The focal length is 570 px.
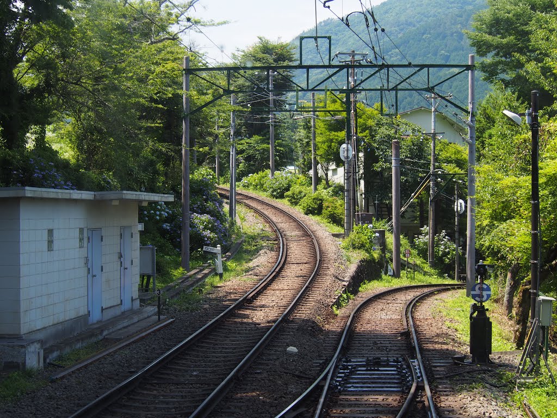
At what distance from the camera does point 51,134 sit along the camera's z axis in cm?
2206

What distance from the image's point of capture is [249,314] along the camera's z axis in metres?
15.3

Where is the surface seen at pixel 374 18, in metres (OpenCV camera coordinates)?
(2.34, -4.64, 13.86)

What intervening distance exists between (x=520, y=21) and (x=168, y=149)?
24.6 m

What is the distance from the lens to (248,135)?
5484cm

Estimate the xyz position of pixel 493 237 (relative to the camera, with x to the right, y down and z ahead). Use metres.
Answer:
(6.63, 0.87, 17.55)

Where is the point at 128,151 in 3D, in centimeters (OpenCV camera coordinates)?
(-510, -197, 1934)

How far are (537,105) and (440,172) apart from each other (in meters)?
23.3

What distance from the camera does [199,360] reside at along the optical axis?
423 inches

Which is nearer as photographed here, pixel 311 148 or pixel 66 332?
pixel 66 332

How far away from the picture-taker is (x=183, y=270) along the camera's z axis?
20.1 metres

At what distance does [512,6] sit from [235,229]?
22.6m

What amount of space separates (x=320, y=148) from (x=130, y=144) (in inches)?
1066

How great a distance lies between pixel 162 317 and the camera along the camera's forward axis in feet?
46.4

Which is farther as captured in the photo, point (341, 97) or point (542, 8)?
point (341, 97)

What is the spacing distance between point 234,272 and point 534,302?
12.6 metres

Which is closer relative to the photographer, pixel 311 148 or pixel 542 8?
pixel 542 8

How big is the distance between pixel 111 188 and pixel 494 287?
16983mm

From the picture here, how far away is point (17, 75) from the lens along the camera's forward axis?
1570 centimetres

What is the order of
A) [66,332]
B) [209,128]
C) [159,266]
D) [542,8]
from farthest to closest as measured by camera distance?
[542,8], [209,128], [159,266], [66,332]

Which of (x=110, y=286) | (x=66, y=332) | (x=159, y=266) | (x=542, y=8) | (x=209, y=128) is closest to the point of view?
(x=66, y=332)

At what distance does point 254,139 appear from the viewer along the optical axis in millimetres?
51250

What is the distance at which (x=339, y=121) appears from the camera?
142 ft
